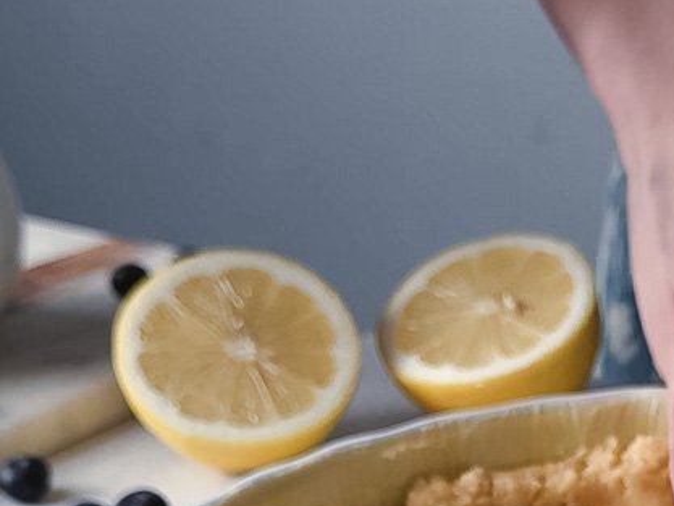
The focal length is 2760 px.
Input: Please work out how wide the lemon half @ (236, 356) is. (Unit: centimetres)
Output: 5.3 centimeters
